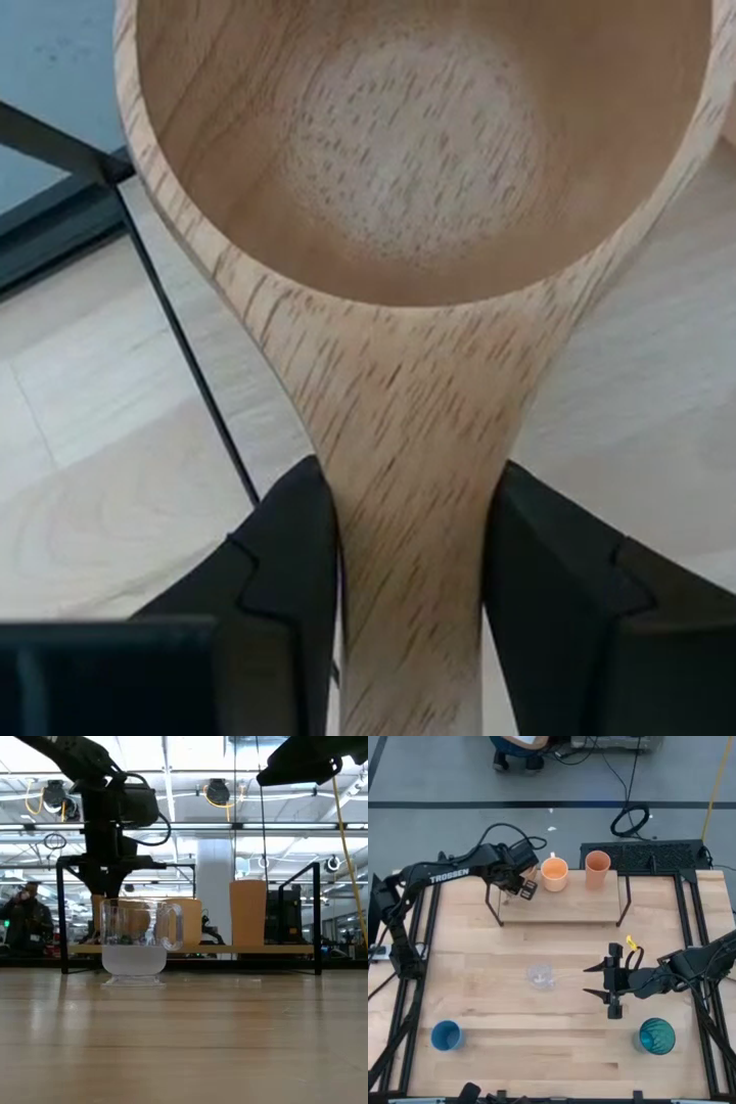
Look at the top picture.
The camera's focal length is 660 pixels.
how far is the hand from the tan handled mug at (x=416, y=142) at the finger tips I estimate 0.07 m.
